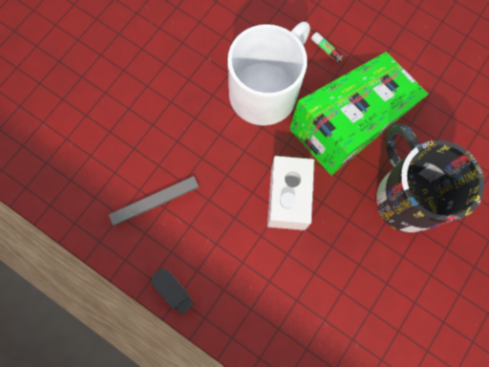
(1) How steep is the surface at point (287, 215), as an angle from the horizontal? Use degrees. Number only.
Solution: 1
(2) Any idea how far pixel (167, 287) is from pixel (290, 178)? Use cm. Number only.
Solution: 17.6
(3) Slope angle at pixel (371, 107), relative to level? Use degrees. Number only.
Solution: 27
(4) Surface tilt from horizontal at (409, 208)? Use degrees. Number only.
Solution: 90
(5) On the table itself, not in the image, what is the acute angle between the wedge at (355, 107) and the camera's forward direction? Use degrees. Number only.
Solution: 45
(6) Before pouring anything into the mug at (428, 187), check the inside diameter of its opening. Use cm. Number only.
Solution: 6.9
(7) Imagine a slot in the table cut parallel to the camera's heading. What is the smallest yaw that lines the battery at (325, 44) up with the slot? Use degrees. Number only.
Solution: 48
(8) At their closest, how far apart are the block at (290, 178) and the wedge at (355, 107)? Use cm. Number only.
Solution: 1.8
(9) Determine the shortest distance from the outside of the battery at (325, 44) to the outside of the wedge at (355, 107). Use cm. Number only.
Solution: 2.6
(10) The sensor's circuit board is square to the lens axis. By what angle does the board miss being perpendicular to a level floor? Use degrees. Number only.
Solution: 76
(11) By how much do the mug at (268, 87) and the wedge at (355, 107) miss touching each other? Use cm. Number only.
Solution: 1.4
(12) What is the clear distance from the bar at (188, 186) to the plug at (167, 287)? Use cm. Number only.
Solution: 6.5
